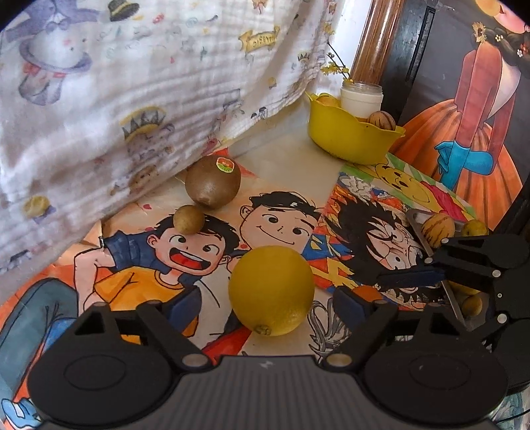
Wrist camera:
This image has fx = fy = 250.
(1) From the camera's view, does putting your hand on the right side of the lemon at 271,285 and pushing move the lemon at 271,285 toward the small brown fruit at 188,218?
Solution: Yes
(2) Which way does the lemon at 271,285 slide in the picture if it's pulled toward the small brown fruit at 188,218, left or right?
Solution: Left
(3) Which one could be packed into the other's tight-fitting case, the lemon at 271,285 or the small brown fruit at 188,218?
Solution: The small brown fruit
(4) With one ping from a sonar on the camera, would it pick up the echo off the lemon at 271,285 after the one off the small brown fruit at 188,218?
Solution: No
